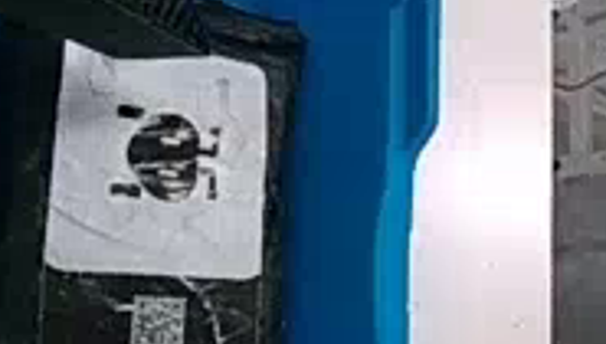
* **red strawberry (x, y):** Not in view.
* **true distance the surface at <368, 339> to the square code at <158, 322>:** 6cm.
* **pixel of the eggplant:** Eggplant not visible.
